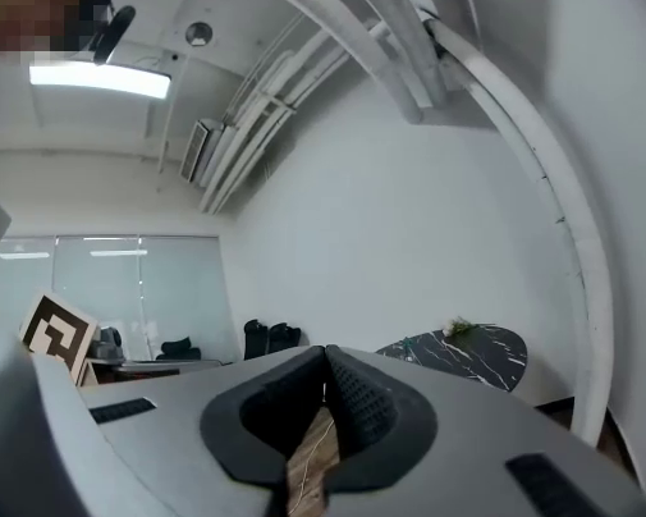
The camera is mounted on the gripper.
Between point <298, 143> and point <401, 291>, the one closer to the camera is point <401, 291>.
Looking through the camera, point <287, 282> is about 2.14 m away.
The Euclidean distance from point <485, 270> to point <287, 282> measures 1.81 m.
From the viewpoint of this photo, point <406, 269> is 1.23 m away.
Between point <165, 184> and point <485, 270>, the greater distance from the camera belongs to point <165, 184>.
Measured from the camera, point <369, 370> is 0.08 m away.
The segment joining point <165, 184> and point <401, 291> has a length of 3.68 m.
